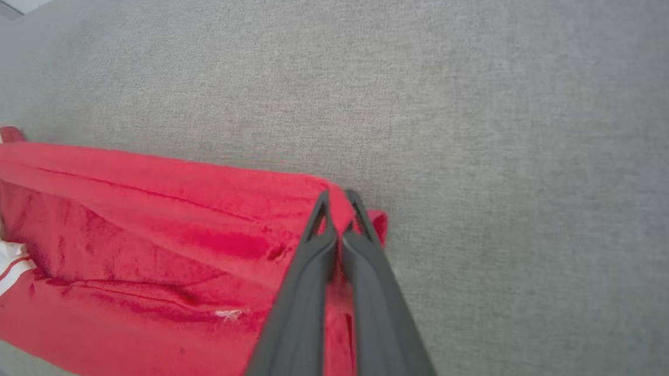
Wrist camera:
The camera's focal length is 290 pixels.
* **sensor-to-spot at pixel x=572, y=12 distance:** 0.16 m.
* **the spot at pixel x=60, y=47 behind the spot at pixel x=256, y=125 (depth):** 0.14 m.
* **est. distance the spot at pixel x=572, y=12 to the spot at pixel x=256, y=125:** 0.21 m.
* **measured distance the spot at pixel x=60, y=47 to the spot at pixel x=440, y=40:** 0.45 m.
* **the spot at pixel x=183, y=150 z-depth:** 0.21 m.
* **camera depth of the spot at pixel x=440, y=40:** 0.18 m.
